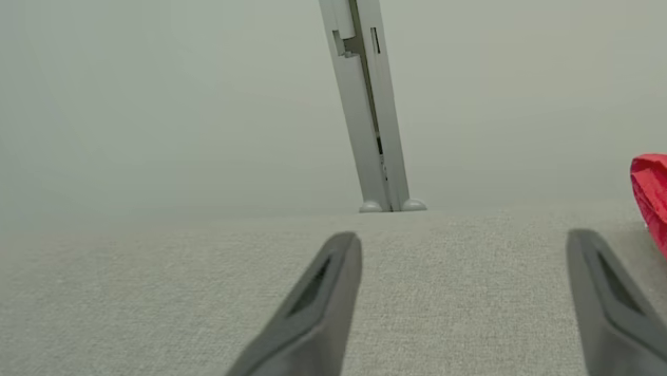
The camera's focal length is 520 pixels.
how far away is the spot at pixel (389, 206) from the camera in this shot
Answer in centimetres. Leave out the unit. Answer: 84
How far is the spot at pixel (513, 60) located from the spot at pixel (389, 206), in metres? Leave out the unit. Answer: 0.30
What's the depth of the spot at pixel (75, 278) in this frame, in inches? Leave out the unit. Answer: 20
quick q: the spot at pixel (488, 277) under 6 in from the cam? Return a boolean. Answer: false
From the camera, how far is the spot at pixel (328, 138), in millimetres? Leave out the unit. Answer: 818
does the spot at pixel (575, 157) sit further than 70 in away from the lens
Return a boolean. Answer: false
